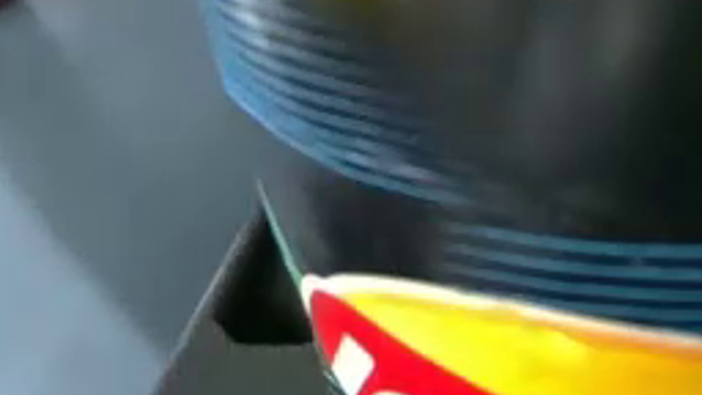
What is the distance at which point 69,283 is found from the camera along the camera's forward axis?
0.353m

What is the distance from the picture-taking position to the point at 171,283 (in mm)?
346

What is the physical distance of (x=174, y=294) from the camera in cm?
34.3

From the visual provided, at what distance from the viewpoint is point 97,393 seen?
324mm

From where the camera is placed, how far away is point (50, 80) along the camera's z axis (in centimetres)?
42.1

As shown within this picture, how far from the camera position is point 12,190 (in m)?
0.385

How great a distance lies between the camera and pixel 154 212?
1.204 feet
